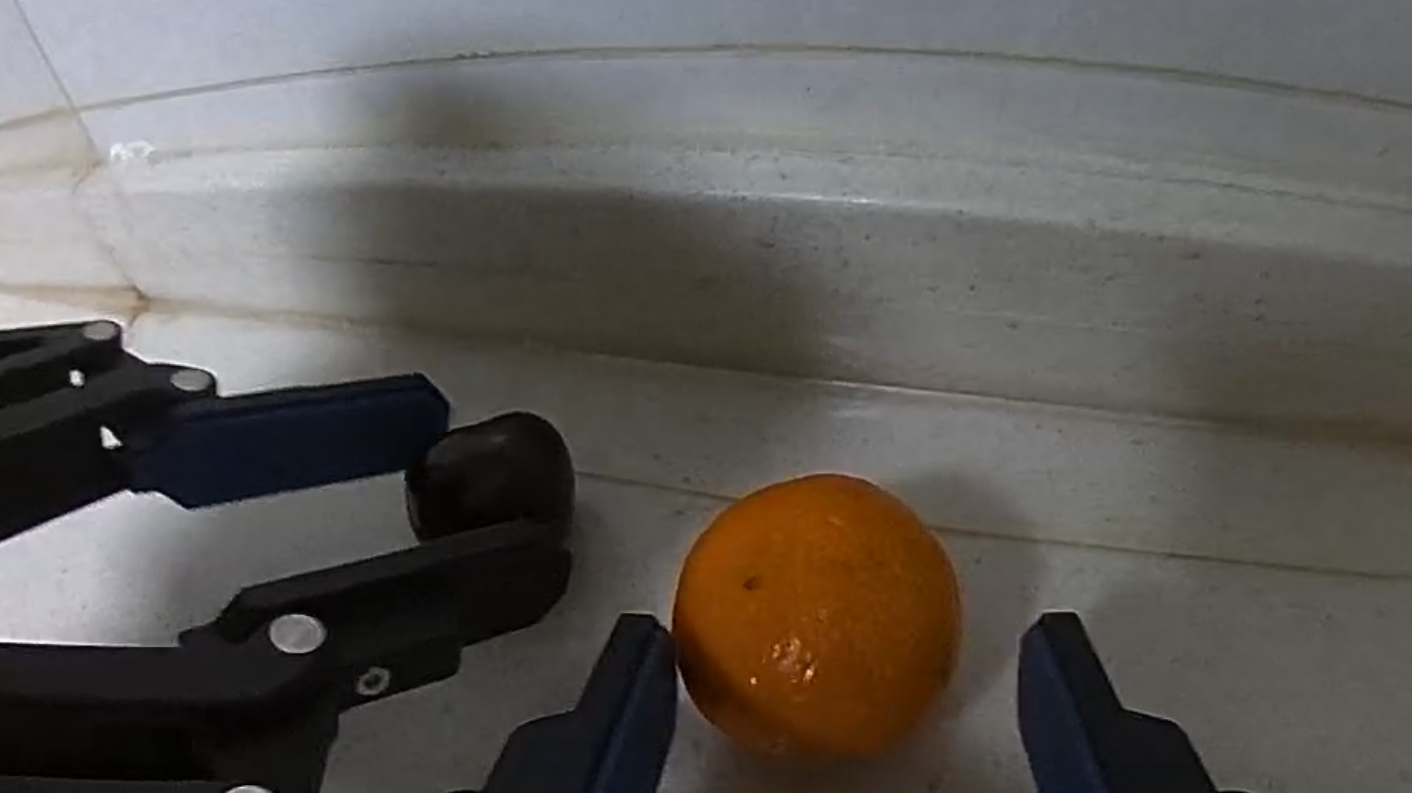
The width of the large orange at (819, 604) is 3.3 centimetres.
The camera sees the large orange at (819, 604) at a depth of 10.1 centimetres.
